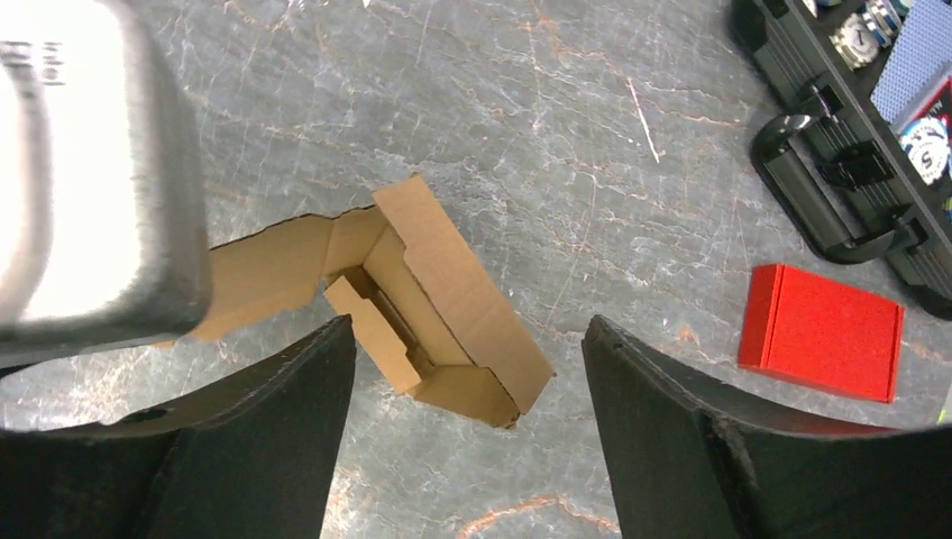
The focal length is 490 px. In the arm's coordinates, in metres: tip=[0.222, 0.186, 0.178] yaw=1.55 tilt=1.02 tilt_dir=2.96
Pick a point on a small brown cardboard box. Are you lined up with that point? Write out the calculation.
Small brown cardboard box: at (460, 325)
Going straight down, the gripper lands at: (464, 325)
Error right in the image: about -0.002 m
Error up in the image: about 0.000 m
Image right, in the arm's axes = (cos(yaw), sin(yaw)) = (cos(1.55), sin(1.55)) = (0.021, 1.000)
Image up, in the arm's axes = (-sin(yaw), cos(yaw)) = (-1.000, 0.021)
Move = error right * image right + error up * image up = -0.002 * (0.021, 1.000) + 0.000 * (-1.000, 0.021) = (0.000, -0.002) m
New position = tip + move = (0.222, 0.186) + (0.000, -0.002) = (0.222, 0.184) m
Length of the move = sqrt(0.000^2 + (-0.002)^2) = 0.002 m
Lined up (within 0.02 m)? 0.002 < 0.02, so yes
